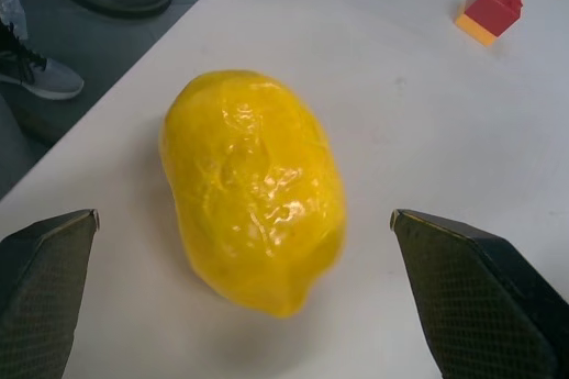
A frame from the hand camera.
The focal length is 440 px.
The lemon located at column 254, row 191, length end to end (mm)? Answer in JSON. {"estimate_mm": 74}
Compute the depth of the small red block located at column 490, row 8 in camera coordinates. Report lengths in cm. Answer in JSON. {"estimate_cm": 29.9}
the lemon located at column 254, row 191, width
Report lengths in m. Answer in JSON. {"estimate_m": 0.050}
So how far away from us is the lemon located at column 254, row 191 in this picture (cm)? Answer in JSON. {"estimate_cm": 11.3}
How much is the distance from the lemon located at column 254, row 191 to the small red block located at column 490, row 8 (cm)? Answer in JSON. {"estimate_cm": 28.8}
